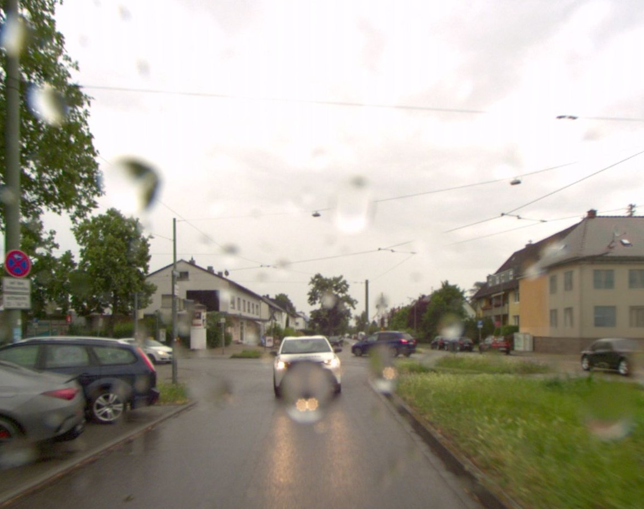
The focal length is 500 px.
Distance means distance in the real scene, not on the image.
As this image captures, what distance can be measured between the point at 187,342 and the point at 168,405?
38549 millimetres

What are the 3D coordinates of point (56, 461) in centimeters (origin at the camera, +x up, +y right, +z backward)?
(-282, -366, -652)

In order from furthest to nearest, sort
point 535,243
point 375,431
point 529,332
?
point 535,243 → point 529,332 → point 375,431

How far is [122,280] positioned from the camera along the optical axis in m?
43.0

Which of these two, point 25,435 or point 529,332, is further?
point 529,332

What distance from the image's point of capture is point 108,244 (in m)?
42.9

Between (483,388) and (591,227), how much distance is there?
1350 inches

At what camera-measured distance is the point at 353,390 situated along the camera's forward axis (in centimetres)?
1369

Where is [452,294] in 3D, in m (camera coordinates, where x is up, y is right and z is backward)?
(-6.03, 18.49, -71.58)

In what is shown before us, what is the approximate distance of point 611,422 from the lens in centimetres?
705

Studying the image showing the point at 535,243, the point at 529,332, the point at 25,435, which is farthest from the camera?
the point at 535,243

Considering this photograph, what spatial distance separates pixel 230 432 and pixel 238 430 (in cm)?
39

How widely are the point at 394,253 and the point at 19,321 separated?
1712 inches

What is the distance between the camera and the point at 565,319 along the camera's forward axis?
124ft

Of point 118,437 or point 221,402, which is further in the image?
point 221,402

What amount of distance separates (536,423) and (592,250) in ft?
114

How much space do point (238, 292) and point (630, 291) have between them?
38338mm

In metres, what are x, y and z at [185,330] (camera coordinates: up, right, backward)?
(-7.58, -13.35, -48.62)

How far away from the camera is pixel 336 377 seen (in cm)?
1274

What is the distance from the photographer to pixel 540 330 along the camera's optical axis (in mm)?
41729

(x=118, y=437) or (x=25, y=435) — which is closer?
(x=25, y=435)

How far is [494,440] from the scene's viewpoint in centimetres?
527

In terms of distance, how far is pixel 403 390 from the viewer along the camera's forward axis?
1155 centimetres
